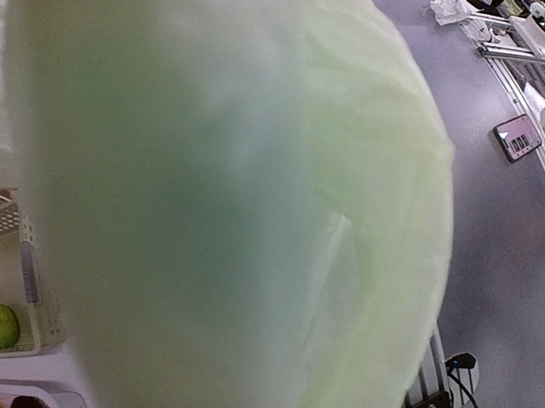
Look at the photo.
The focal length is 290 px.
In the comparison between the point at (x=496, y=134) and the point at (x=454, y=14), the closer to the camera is the point at (x=496, y=134).
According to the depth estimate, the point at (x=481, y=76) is 47.8 centimeters from the camera.
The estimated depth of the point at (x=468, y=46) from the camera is 50.6 centimeters.
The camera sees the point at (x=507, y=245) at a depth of 37.4 centimeters.
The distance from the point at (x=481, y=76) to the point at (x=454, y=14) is 18.0 centimeters.
